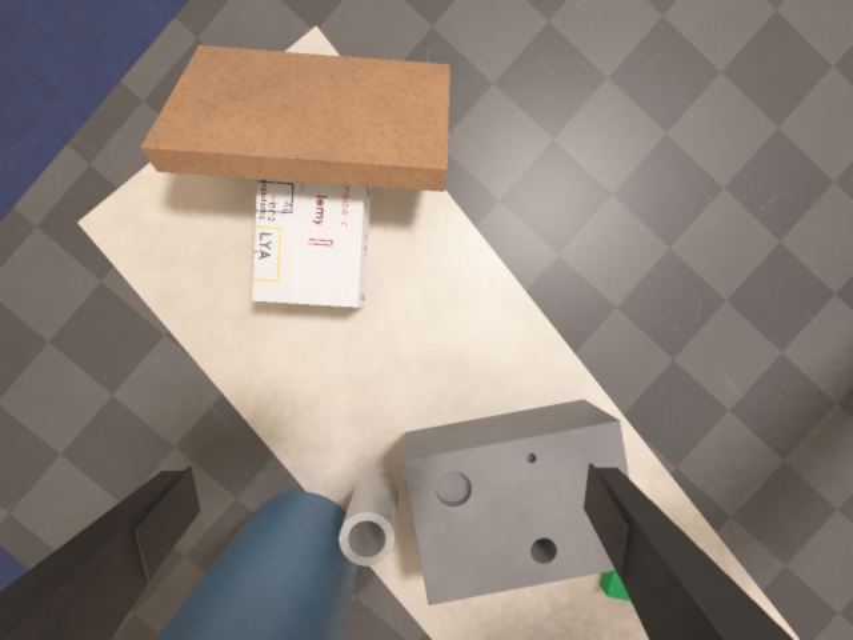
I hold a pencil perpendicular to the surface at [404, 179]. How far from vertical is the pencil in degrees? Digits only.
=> 59
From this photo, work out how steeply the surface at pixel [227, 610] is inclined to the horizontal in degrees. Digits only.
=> 90
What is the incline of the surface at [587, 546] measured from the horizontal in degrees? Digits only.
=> 0
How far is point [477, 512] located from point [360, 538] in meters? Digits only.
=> 0.08
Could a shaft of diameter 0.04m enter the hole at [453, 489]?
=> no
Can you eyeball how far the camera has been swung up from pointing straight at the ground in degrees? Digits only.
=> 3
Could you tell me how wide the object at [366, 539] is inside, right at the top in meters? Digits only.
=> 0.02
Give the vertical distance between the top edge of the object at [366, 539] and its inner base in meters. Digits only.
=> 0.04
